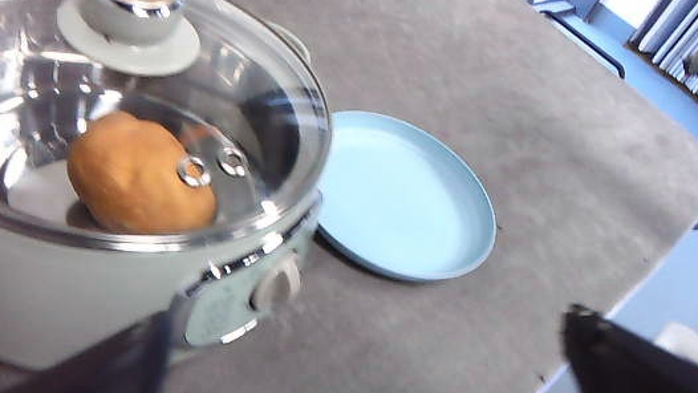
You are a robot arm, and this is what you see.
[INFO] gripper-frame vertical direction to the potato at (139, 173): down
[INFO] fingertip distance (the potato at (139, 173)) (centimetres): 24
